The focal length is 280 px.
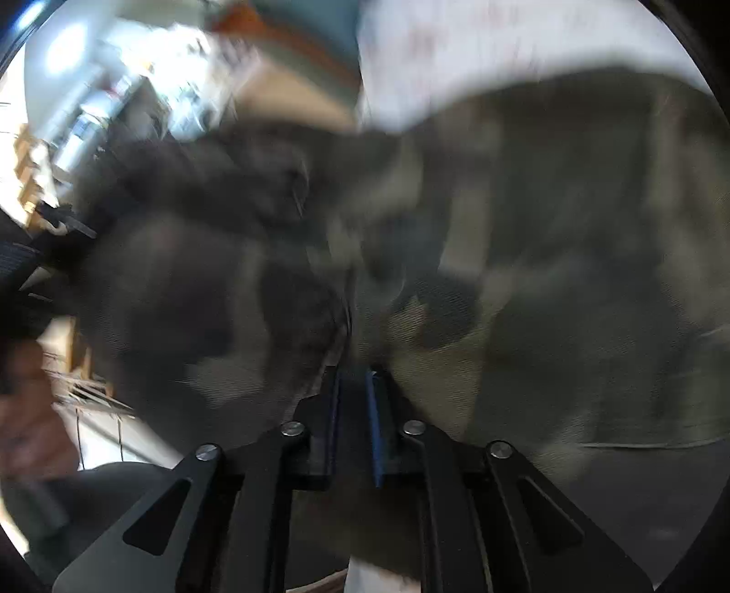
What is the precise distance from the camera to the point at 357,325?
0.146 m

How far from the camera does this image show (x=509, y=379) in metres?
0.088

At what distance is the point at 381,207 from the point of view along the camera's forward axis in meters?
0.154

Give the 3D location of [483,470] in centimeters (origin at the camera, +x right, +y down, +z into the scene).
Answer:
(3.5, 4.6, 6.1)

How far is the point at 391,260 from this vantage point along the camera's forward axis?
0.460 ft

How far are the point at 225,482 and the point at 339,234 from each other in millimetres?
146

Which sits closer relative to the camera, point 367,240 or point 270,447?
point 270,447

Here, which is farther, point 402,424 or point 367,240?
point 367,240

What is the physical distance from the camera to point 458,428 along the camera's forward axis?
0.093m

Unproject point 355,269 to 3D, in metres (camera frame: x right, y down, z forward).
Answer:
(0.000, -0.019, 0.158)

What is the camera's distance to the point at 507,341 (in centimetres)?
9.3

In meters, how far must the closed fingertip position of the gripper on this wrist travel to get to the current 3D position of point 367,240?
0.077

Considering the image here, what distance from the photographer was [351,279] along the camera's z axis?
0.158 meters

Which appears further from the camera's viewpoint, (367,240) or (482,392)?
(367,240)

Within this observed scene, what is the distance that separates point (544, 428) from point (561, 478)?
0.021 meters

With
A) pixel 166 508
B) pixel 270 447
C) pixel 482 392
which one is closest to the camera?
pixel 166 508

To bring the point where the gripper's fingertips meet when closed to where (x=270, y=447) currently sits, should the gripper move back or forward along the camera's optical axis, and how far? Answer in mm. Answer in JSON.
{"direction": "back", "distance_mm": 61}

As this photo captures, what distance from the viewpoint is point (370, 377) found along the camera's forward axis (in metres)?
0.114

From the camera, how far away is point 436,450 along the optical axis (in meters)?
0.067

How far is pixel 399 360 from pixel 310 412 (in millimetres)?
49

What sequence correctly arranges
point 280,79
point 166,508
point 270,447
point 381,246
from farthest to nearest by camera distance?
1. point 280,79
2. point 381,246
3. point 270,447
4. point 166,508

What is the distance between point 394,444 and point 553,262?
0.279ft

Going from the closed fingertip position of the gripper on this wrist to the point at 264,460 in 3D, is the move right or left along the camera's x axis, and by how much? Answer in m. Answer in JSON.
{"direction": "left", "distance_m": 0.025}

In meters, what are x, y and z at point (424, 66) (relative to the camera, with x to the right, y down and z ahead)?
(0.063, -0.213, 0.179)

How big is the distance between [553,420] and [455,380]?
0.042 metres

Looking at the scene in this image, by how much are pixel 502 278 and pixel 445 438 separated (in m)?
0.064

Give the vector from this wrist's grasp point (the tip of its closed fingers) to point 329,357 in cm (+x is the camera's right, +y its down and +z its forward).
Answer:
(-1.4, -0.9, 1.5)
